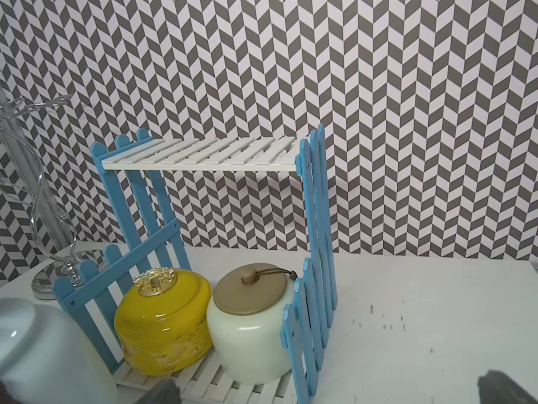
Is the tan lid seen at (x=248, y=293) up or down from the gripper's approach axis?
Shift down.

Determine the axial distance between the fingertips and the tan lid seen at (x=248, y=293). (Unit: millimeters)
238mm.

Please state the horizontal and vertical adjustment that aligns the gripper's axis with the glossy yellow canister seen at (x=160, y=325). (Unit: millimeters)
You'd move 196mm left and 207mm down.

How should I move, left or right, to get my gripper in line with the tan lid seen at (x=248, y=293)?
Should be left.

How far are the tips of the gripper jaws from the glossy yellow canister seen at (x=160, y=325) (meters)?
Looks like 0.362m.

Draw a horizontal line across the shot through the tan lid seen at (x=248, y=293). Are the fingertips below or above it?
In the shot, the fingertips are below the tan lid seen at (x=248, y=293).

